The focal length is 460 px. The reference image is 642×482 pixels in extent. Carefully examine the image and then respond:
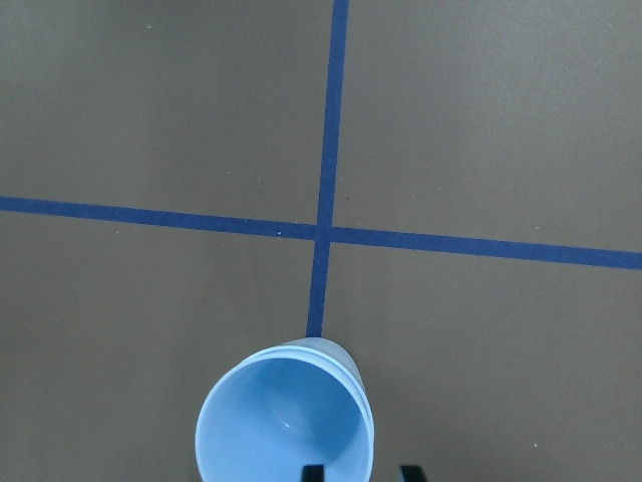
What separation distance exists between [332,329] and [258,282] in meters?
0.057

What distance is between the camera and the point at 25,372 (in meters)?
0.323

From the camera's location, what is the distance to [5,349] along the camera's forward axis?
326 millimetres

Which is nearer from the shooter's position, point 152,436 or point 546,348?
point 546,348

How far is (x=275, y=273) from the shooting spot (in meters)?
0.301

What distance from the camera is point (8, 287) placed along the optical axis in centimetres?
32.8

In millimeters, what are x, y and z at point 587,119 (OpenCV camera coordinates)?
(161, -72, 279)

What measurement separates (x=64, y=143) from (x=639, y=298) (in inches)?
15.23

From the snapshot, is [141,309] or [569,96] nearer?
[569,96]

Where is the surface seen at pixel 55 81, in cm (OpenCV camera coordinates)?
(-19.0, -11.2, 32.9)

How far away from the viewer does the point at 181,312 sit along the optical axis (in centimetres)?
30.9

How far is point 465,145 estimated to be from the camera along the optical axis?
28.8 centimetres

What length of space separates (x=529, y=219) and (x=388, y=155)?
0.309ft

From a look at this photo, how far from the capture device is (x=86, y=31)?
32.8cm

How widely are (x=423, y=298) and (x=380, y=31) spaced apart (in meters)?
0.173

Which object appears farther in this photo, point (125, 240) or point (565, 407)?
point (125, 240)

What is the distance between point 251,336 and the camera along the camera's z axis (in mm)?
302

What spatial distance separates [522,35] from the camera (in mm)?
286

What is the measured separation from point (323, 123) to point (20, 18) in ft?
0.786

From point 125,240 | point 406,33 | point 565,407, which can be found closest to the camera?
point 565,407

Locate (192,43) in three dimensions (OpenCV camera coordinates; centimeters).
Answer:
(-8.8, -13.4, 31.6)

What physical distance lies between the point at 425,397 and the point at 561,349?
0.085 metres

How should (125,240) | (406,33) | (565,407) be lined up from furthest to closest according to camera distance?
(125,240) > (406,33) > (565,407)
